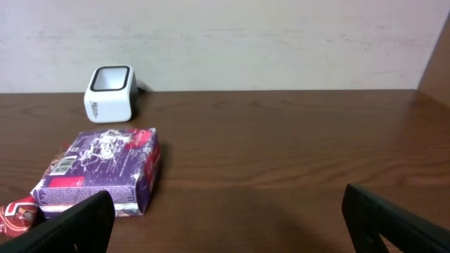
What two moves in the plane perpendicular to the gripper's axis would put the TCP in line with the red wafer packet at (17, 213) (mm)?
left by 222, down by 116

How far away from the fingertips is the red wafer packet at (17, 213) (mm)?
273

